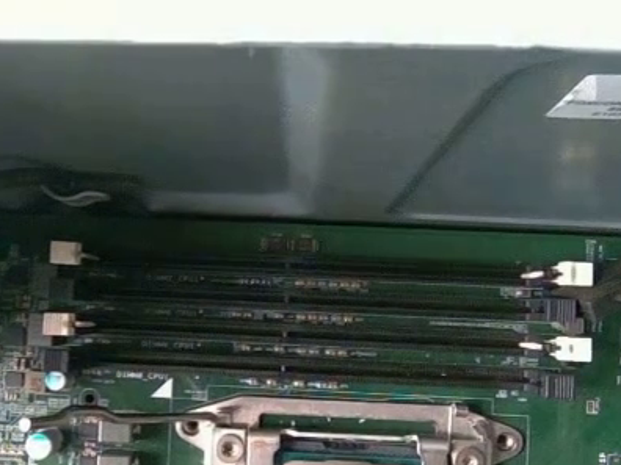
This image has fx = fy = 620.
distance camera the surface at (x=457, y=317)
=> 186 millimetres.
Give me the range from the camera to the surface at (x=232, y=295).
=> 186 millimetres.
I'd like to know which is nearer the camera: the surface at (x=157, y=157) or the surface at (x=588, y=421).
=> The surface at (x=157, y=157).
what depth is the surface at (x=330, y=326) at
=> 185 millimetres.
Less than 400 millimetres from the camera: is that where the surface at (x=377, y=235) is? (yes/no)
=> Yes.
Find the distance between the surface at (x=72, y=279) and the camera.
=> 170 millimetres.
